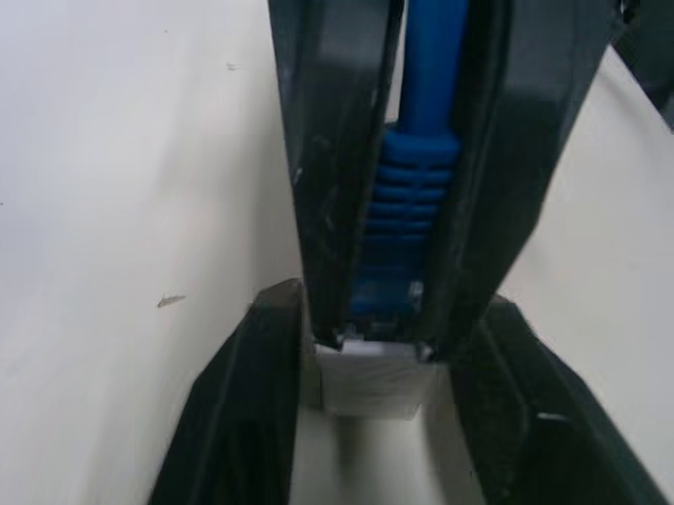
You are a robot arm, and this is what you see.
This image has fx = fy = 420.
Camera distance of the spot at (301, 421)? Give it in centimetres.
9.0 cm

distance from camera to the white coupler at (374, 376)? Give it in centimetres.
7.5 cm

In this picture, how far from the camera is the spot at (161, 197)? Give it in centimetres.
13.3 cm

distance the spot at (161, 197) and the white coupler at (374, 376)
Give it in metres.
0.095 m

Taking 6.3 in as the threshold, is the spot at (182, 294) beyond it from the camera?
Nope

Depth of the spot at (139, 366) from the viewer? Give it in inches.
3.9 in

